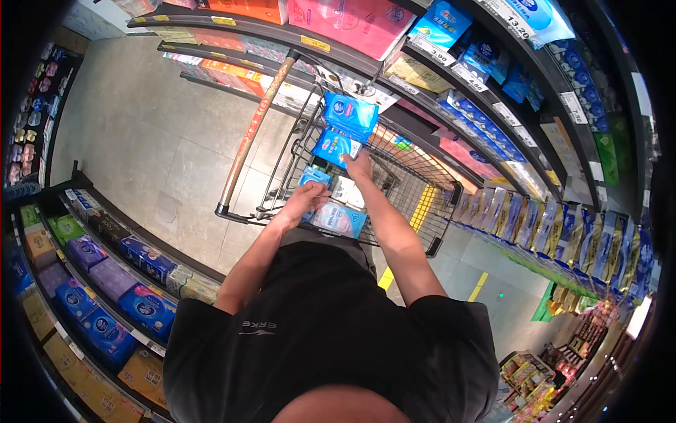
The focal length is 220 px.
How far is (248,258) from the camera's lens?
41.0 cm

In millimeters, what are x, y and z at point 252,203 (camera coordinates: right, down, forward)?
(-543, -48, 1330)

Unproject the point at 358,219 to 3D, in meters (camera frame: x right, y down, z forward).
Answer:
(0.065, 0.024, 0.653)

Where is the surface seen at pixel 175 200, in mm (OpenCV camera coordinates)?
(-1175, -76, 1255)

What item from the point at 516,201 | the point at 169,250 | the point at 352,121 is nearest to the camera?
the point at 352,121

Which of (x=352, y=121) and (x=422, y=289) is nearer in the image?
(x=422, y=289)

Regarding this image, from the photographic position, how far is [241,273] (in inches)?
15.21

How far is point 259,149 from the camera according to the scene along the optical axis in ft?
4.24

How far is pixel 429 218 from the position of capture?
2.848 ft

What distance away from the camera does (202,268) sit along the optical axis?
1.36 meters

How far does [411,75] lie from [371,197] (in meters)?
0.36

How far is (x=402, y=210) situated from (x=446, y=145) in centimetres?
37.5

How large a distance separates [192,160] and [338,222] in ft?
4.04

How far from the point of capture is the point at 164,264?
1.06 m

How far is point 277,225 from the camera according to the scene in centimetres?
46.5

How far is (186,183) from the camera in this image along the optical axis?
4.084ft

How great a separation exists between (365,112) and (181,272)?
142.3cm

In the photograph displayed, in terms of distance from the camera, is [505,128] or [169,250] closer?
[505,128]

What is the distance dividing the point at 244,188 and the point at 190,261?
73.7 centimetres

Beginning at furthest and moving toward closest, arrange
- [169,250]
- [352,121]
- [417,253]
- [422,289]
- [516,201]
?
[169,250], [516,201], [352,121], [417,253], [422,289]

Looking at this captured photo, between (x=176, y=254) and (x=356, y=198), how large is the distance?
4.888 ft

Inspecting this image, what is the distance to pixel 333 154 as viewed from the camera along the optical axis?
63.6 cm

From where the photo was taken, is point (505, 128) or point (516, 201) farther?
point (516, 201)
